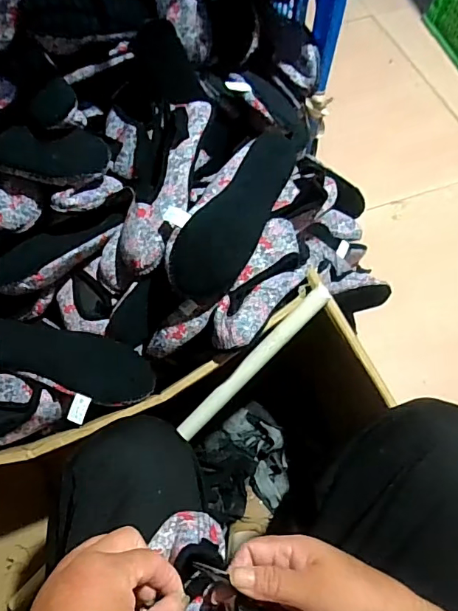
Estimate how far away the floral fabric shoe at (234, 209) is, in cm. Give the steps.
Opposite edges: (287, 137), (181, 296)
Actual size across the line of sight ≈ 24.8 cm
Size in pixels = √((287 - 181)² + (296 - 137)²) = 191 px
Focal length ≈ 480 px
Depth = focal length × actual size / size in pixels = 480 × 24.8 / 191 = 62.3 cm
